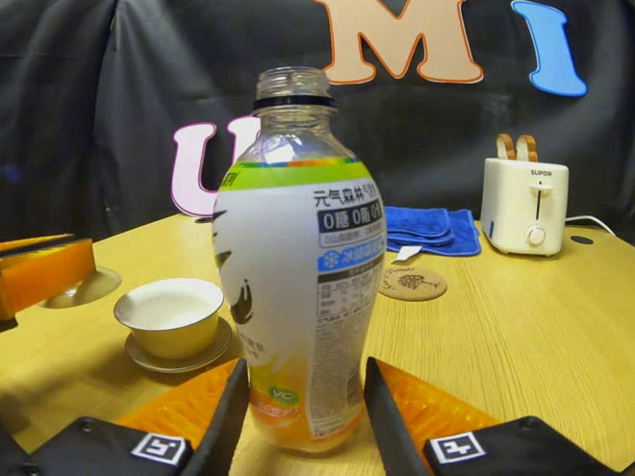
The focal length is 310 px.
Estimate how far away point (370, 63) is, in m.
0.587
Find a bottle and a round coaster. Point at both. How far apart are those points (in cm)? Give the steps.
Bottle: at (300, 232), depth ≈ 8.6 cm
Round coaster: at (411, 283), depth ≈ 36.4 cm
Offset in the image plane ≈ 14.8 cm
Depth offset = 36.4 − 8.6 = 27.8 cm
Total distance = √(offset in the image plane² + depth offset²) = √(14.8² + 27.8²) = 31.5 cm
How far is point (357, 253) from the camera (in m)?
0.092
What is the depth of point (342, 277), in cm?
9.1
